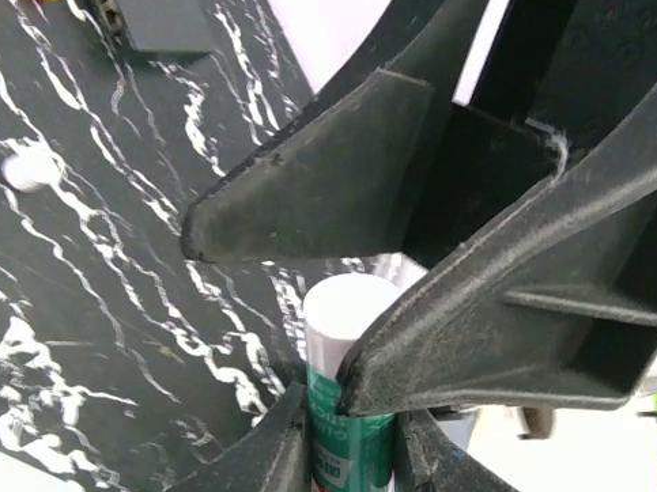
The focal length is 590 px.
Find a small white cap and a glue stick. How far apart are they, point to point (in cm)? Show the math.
Small white cap: at (30, 170), depth ≈ 35.5 cm
Glue stick: at (346, 301), depth ≈ 11.0 cm
Gap across the image ≈ 21.9 cm
Depth gap = 35.5 − 11.0 = 24.5 cm
Total distance = √(gap across the image² + depth gap²) = √(21.9² + 24.5²) = 32.9 cm
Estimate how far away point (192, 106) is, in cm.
50.7
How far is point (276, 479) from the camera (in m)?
0.088
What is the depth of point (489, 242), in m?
0.105
